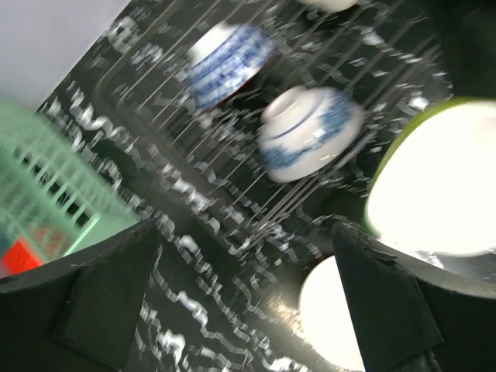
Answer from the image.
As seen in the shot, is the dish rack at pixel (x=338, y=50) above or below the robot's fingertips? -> above
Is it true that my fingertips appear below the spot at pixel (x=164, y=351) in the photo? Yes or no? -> no
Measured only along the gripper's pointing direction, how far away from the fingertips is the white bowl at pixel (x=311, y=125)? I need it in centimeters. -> 14.7 cm
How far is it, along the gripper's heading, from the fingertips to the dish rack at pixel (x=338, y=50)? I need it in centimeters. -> 32.5 cm
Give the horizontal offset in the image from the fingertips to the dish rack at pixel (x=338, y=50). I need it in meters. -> 0.120 m right
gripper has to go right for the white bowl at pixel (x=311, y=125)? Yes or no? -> yes
